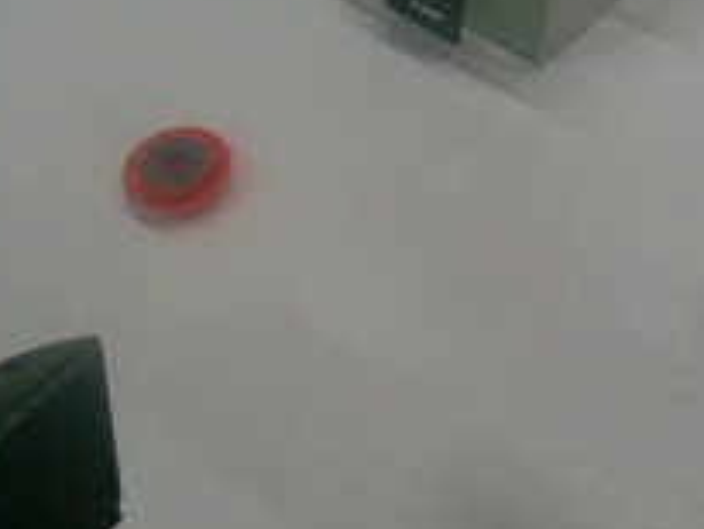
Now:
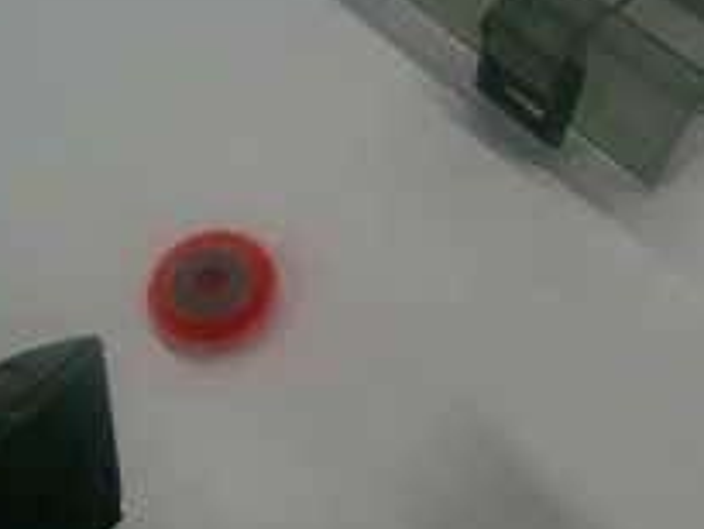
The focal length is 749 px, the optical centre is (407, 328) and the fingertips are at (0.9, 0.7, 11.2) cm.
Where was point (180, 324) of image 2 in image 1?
[149, 197]
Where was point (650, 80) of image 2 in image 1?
out of view
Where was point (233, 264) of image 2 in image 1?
[193, 150]
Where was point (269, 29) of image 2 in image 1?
out of view
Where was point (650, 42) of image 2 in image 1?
out of view
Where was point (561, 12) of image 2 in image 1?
out of view
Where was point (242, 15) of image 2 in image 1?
out of view
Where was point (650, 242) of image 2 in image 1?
[540, 107]
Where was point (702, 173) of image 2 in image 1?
[579, 53]
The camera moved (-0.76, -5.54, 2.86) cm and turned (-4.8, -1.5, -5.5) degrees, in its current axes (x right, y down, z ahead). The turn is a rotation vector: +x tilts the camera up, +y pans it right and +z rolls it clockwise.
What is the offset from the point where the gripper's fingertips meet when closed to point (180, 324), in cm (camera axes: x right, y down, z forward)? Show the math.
In image 1: (149, 197)
Lens distortion: small
Corrected for the turn = (149, 197) rotated by (4.8, 1.5, 5.5) degrees = (183, 109)
Shift in y = 109 - 324 = -215 px
Pixels from centre = 109 - 328 = -219 px
Depth = (focal length × move down - pixels from centre × move ahead) / shift = (749 × (-5.54) - (-219) × 2.86) / (-215) = (-4149.46 - (-626.34)) / (-215) = -3523.12 / (-215) = 16.4 cm
Right of the camera = (x - centre x) × depth / focal length = (180 - 407) × 16.4 / 749 = -5.0 cm
Down from the camera = (y - centre y) × depth / focal length = (324 - 328) × 16.4 / 749 = -0.1 cm
Offset = (right, down, depth) - fingertips = (-5.0, -0.1, 16.4) - (0.9, 0.7, 11.2) = (-5.9, -0.8, 5.2) cm
Between the fingers? no
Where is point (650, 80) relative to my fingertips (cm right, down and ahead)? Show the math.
In image 1: out of view, so can't triangulate
Estimated depth ≈ 15.2 cm
Right of the camera = (x - centre x) × depth / focal length = (650 - 407) × 15.2 / 749 = 4.9 cm
Down from the camera = (y - centre y) × depth / focal length = (80 - 328) × 15.2 / 749 = -5.0 cm
Offset = (right, down, depth) - fingertips = (4.9, -5.0, 15.2) - (0.9, 0.7, 11.2) = (4.0, -5.7, 4.0) cm
Between the fingers? no
